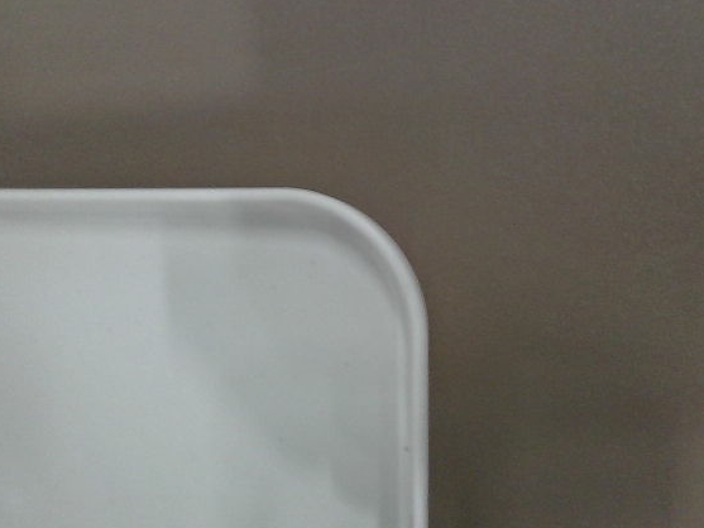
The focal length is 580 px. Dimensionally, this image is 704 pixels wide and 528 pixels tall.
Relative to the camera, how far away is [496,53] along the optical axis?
0.174 m

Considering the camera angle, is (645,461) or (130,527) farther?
(130,527)

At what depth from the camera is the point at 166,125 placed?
0.215 meters

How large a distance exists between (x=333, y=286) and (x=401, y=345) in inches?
1.18

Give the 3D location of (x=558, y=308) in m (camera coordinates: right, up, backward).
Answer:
(0.064, -0.014, -0.181)

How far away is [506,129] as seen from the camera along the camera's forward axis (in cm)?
17.7

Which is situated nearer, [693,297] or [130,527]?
[693,297]

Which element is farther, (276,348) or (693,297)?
(276,348)

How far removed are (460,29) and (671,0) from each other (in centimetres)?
5.8

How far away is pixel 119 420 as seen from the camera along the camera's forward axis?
0.695 ft

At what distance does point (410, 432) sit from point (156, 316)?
0.097 metres

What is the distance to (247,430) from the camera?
0.206 meters

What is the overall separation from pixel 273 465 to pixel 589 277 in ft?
0.403

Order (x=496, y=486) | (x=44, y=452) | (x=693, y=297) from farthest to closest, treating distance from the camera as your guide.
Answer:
(x=44, y=452) > (x=496, y=486) > (x=693, y=297)

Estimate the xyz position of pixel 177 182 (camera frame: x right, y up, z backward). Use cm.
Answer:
(-6.4, 3.0, -21.7)

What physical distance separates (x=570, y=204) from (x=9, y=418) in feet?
0.703

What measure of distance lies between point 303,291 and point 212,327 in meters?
0.035

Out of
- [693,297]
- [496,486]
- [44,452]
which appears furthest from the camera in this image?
[44,452]

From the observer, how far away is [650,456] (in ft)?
0.589

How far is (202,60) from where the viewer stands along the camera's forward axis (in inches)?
8.13

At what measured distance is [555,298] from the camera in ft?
0.593

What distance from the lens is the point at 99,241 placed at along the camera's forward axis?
21.4 centimetres

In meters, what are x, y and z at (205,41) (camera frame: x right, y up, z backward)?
(-0.051, 0.078, -0.205)
